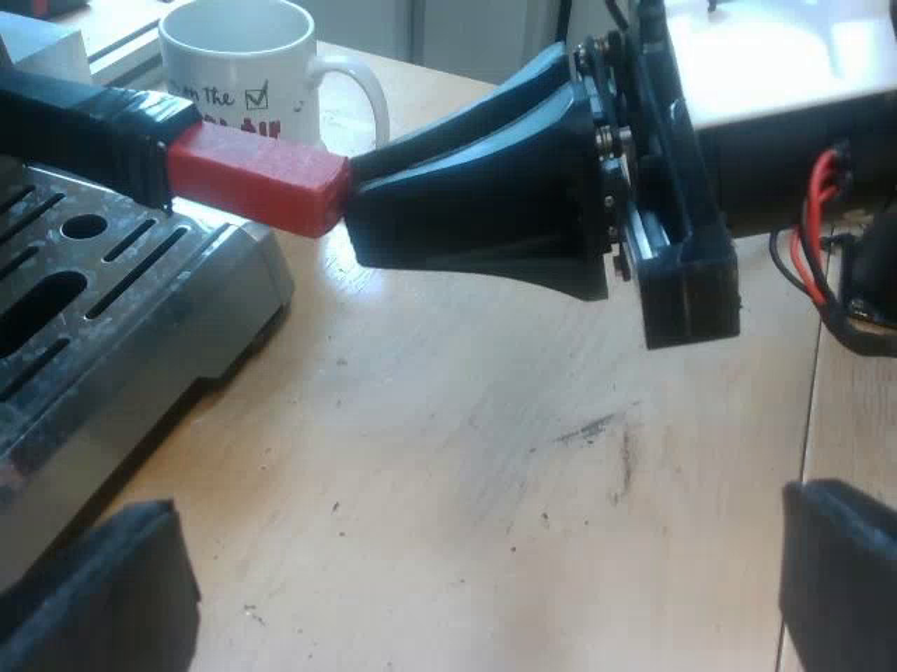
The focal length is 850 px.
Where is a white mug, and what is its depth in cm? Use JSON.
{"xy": [245, 69], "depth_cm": 43.2}
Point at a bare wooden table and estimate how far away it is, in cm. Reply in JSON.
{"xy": [463, 448], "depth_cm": 37.2}
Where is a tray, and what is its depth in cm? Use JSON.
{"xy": [112, 308], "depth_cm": 33.8}
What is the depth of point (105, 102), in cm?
24.4
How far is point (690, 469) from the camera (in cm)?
37.3
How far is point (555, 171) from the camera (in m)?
0.213
